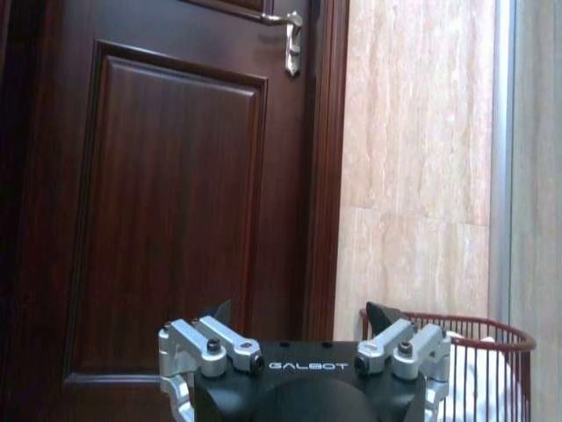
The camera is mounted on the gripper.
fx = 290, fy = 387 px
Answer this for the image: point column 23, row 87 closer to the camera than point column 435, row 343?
No
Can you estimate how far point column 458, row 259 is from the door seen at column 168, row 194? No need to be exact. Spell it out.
Eighty-one centimetres
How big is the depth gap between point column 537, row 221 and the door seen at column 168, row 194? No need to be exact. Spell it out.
Fifteen centimetres
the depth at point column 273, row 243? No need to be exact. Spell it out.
Seventy-nine centimetres
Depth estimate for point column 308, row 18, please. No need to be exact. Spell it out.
Eighty-four centimetres
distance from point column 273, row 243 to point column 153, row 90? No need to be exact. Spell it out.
Forty-four centimetres
